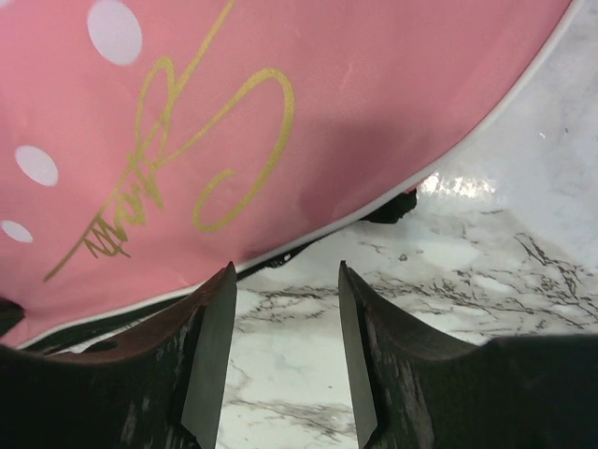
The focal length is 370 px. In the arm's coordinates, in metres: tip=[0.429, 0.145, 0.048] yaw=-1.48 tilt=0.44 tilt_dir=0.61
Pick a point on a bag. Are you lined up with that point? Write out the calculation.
Bag: at (188, 137)
Where the gripper would land: (301, 240)
Gap right in the image ≈ -0.033 m
Gap up in the image ≈ 0.054 m
Image right, in the arm's axes = (cos(yaw), sin(yaw)) = (cos(-1.48), sin(-1.48)) = (0.091, -0.996)
Image up, in the arm's axes = (-sin(yaw), cos(yaw)) = (0.996, 0.091)
Move = gap right × image right + gap up × image up = -0.033 × (0.091, -0.996) + 0.054 × (0.996, 0.091) = (0.051, 0.038) m
Target = tip + move = (0.429, 0.145) + (0.051, 0.038) = (0.480, 0.183) m
Distance to move = √(0.051² + 0.038²) = 0.064 m
Lined up (within 0.02 m)? 0.064 ≥ 0.02, so no
